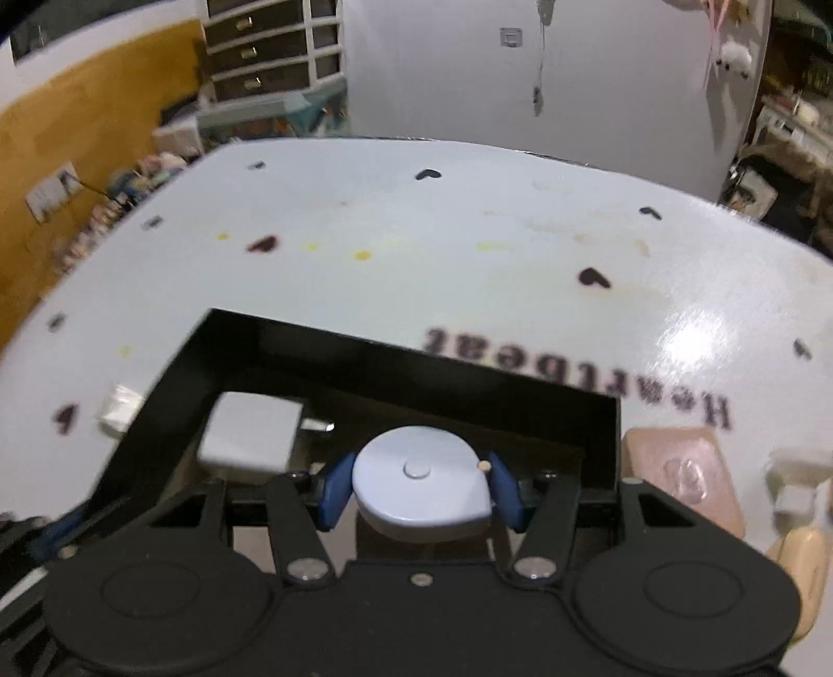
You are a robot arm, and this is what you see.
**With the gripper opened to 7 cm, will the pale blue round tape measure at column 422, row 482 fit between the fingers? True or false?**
True

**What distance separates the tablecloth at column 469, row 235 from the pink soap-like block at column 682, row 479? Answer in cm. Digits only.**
25.1

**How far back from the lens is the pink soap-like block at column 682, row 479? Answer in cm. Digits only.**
15.7

